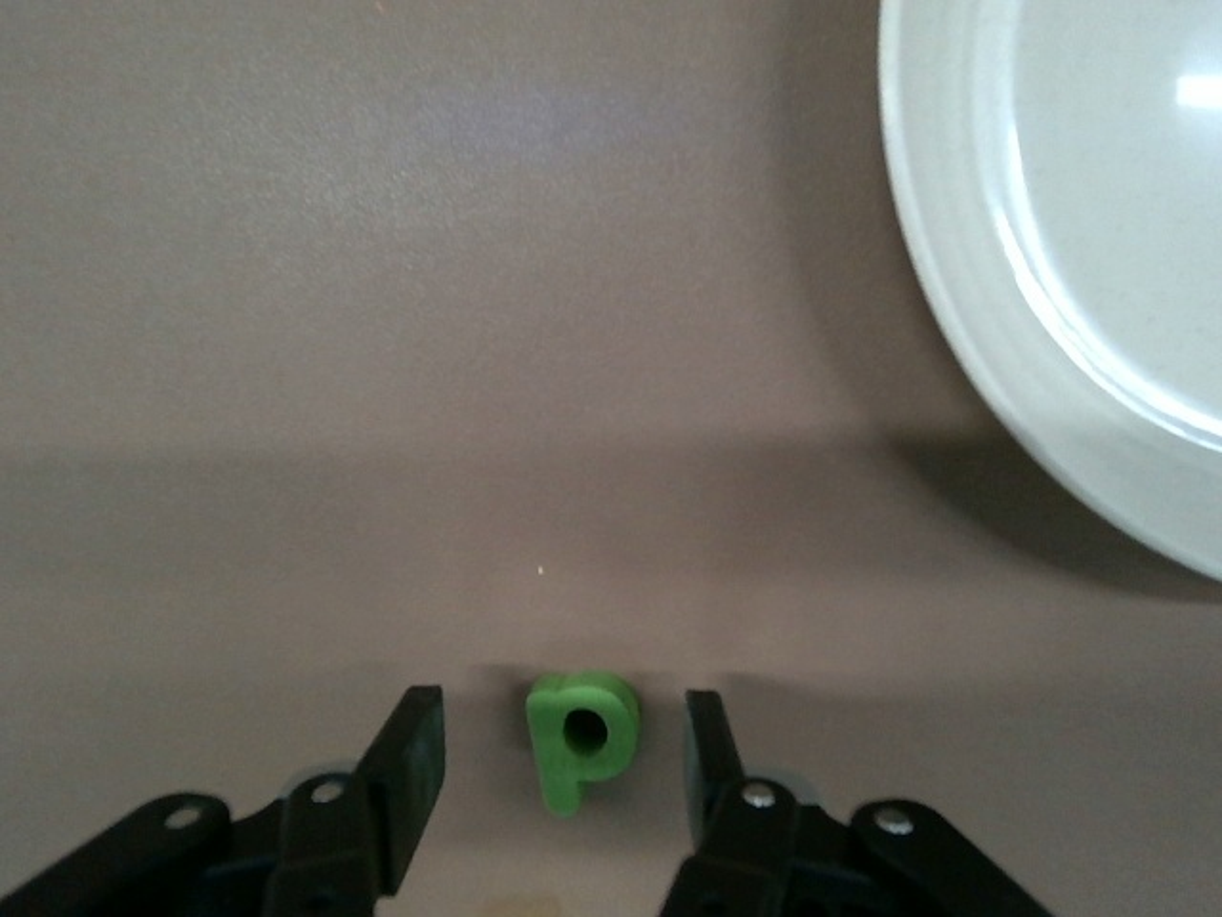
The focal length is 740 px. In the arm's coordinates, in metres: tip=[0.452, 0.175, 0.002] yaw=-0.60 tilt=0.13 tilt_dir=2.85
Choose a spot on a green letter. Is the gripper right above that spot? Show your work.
Green letter: at (575, 740)
Where the gripper would land: (569, 722)
Error right in the image ≈ 0.002 m
Error up in the image ≈ -0.006 m
Image right, in the arm's axes = (cos(yaw), sin(yaw)) = (cos(-0.60), sin(-0.60)) = (0.825, -0.565)
Image up, in the arm's axes = (-sin(yaw), cos(yaw)) = (0.565, 0.825)
Move = error right × image right + error up × image up = 0.002 × (0.825, -0.565) + (-0.006) × (0.565, 0.825) = (-0.002, -0.006) m
New position = tip + move = (0.452, 0.175) + (-0.002, -0.006) = (0.450, 0.169) m
Length of the move = √((-0.002)² + (-0.006)²) = 0.006 m
Lined up (within 0.02 m)? 0.006 < 0.02, so yes
